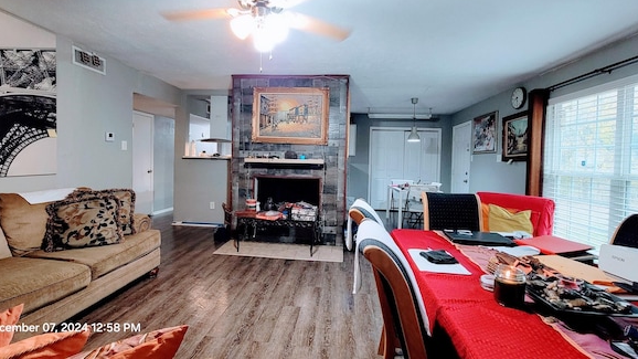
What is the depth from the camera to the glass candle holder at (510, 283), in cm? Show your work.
Edge pixels: (509, 265), (510, 307)
Actual span across the view ~ 13.8 cm
Span in pixels = sqrt((510 - 509)**2 + (307 - 265)**2) = 42 px
Focal length ~ 290 px
Depth = focal length * actual span / span in pixels = 290 * 13.8 / 42 = 95.3 cm
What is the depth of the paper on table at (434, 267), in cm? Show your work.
Edge pixels: (407, 250), (471, 274)
Actual span across the view ~ 29.5 cm
Span in pixels = sqrt((471 - 407)**2 + (274 - 250)**2) = 68 px
Depth = focal length * actual span / span in pixels = 290 * 29.5 / 68 = 125.8 cm
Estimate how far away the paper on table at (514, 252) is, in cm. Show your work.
Edge pixels: (489, 248), (537, 249)
Actual span across the view ~ 25.6 cm
Span in pixels = sqrt((537 - 489)**2 + (249 - 248)**2) = 48 px
Depth = focal length * actual span / span in pixels = 290 * 25.6 / 48 = 154.7 cm
